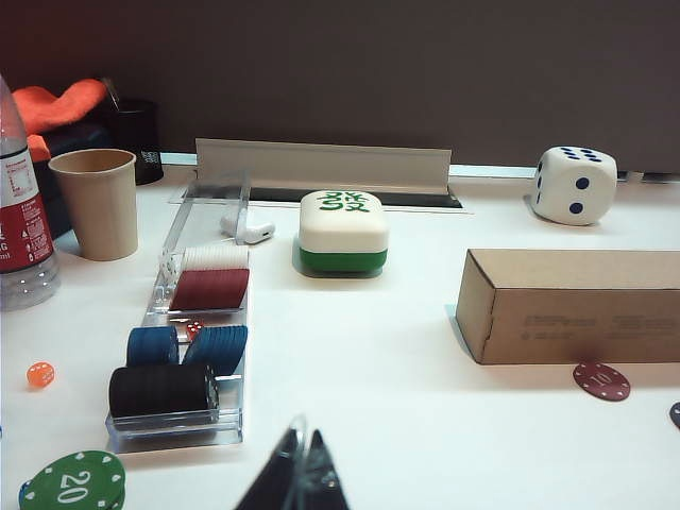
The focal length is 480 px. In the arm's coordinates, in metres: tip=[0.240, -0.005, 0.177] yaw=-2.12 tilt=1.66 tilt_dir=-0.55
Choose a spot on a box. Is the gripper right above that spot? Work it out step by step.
Box: pixel (532, 305)
Where the gripper would land: below the image
Gap right in the image ~ 0.141 m
Gap up in the image ~ 0.231 m
Image right, in the arm's axes = (cos(yaw), sin(yaw)) = (cos(-2.12), sin(-2.12)) = (-0.522, -0.853)
Image up, in the arm's axes = (-sin(yaw), cos(yaw)) = (0.853, -0.522)
Move = gap right * image right + gap up * image up = 0.141 * (-0.522, -0.853) + 0.231 * (0.853, -0.522) = (0.123, -0.241) m
Target = tip + move = (0.240, -0.005) + (0.123, -0.241) = (0.363, -0.246) m
Distance to move = sqrt(0.123**2 + (-0.241)**2) = 0.271 m
Lined up (within 0.02 m)? 0.271 >= 0.02, so no
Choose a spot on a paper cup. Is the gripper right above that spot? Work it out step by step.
Paper cup: pixel (96, 177)
Where the gripper would land: below the image
Gap right in the image ~ -0.217 m
Gap up in the image ~ 0.351 m
Image right, in the arm's axes = (cos(yaw), sin(yaw)) = (cos(-2.12), sin(-2.12)) = (-0.522, -0.853)
Image up, in the arm's axes = (-sin(yaw), cos(yaw)) = (0.853, -0.522)
Move = gap right * image right + gap up * image up = -0.217 * (-0.522, -0.853) + 0.351 * (0.853, -0.522) = (0.413, 0.002) m
Target = tip + move = (0.240, -0.005) + (0.413, 0.002) = (0.653, -0.003) m
Distance to move = sqrt(0.413**2 + 0.002**2) = 0.413 m
Lined up (within 0.02 m)? 0.413 >= 0.02, so no
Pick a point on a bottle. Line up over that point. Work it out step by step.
Bottle: pixel (29, 268)
Where the gripper would land: below the image
Gap right in the image ~ -0.249 m
Gap up in the image ~ 0.282 m
Image right, in the arm's axes = (cos(yaw), sin(yaw)) = (cos(-2.12), sin(-2.12)) = (-0.522, -0.853)
Image up, in the arm's axes = (-sin(yaw), cos(yaw)) = (0.853, -0.522)
Move = gap right * image right + gap up * image up = -0.249 * (-0.522, -0.853) + 0.282 * (0.853, -0.522) = (0.371, 0.065) m
Target = tip + move = (0.240, -0.005) + (0.371, 0.065) = (0.611, 0.060) m
Distance to move = sqrt(0.371**2 + 0.065**2) = 0.377 m
Lined up to begin with (within 0.02 m)? 0.377 >= 0.02, so no
